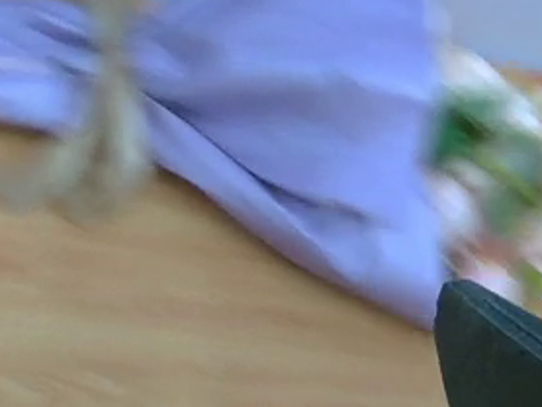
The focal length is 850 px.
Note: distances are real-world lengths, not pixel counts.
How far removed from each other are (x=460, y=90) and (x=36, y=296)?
0.938ft

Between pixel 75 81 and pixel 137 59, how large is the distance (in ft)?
0.134

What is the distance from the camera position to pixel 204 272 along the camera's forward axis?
498mm

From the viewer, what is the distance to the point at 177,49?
514mm

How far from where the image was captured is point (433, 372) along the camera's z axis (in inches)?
20.32

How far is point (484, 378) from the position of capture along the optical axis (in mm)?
128

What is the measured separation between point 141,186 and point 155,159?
0.020 metres

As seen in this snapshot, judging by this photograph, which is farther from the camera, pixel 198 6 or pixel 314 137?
pixel 198 6

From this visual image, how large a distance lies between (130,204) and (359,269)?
14.1 centimetres

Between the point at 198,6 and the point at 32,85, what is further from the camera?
the point at 198,6

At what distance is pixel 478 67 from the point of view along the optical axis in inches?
22.48

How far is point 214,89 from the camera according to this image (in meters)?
0.493

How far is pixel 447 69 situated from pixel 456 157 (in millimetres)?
76

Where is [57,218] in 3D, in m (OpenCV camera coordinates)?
(-0.125, 0.009, 0.483)

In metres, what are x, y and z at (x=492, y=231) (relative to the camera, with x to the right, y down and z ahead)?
(0.129, 0.017, 0.513)

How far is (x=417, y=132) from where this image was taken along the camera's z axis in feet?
1.563

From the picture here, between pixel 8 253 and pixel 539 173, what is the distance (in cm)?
31.5

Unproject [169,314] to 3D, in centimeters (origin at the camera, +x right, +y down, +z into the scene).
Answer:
(-5.8, 6.2, 47.4)

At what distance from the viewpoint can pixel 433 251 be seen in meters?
0.485

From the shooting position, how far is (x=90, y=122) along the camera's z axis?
19.80 inches
